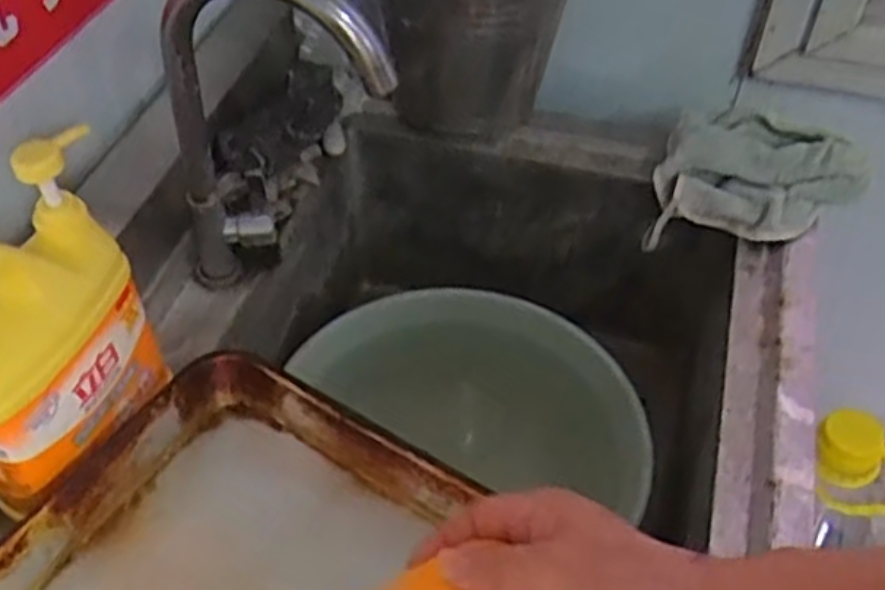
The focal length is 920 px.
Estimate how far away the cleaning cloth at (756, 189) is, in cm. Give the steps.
Opposite edges: (652, 182), (870, 167)
Physical span ≈ 21.3 cm
Apparent span = √((870 − 652)² + (182 − 167)²) = 219 px
Distance = focal length × physical span ÷ apparent span = 920 × 21.3 ÷ 219 = 89.5 cm
